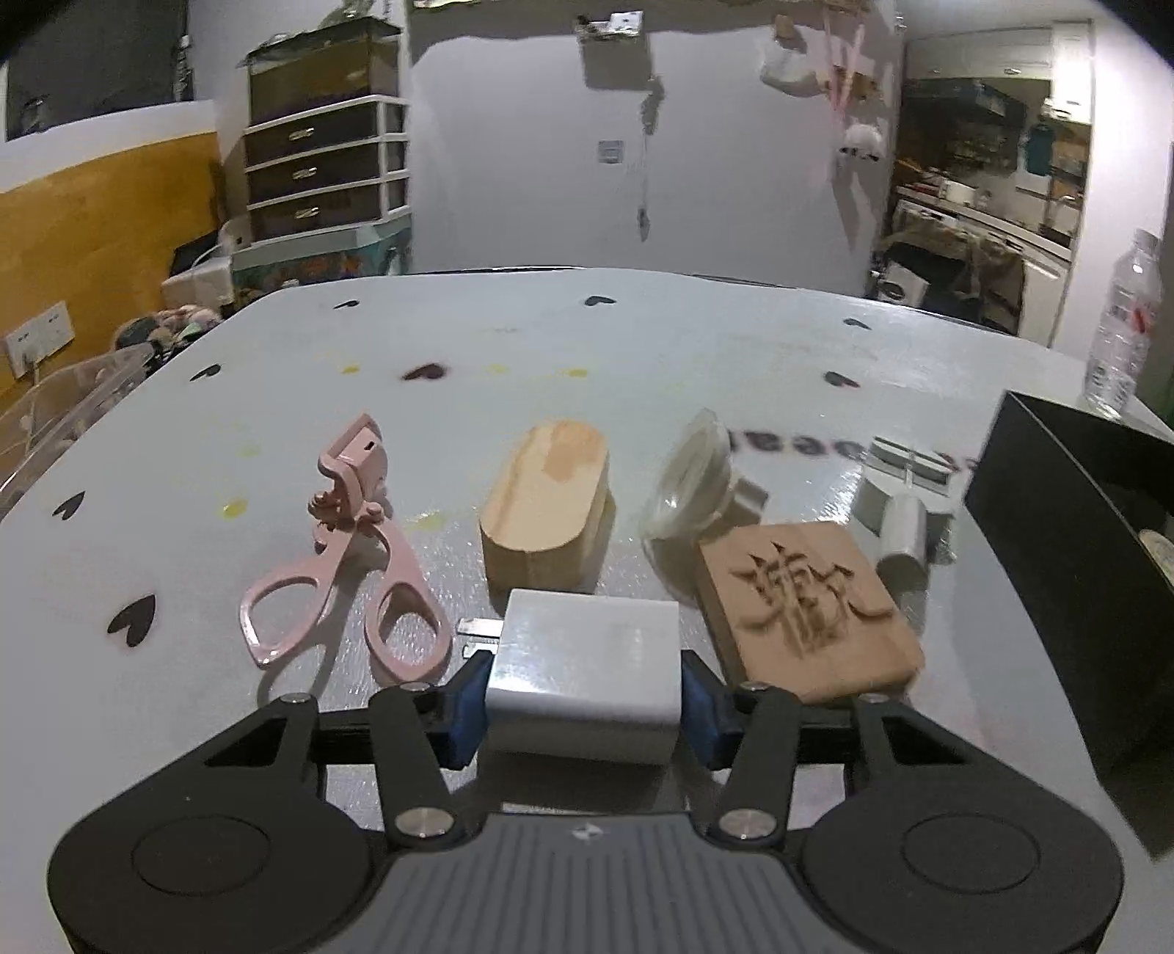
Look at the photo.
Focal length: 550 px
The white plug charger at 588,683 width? 4 cm
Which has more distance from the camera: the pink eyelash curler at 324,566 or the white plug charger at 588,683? the pink eyelash curler
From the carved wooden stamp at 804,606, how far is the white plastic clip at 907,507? 8 cm
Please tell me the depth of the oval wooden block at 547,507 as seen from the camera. 20 cm
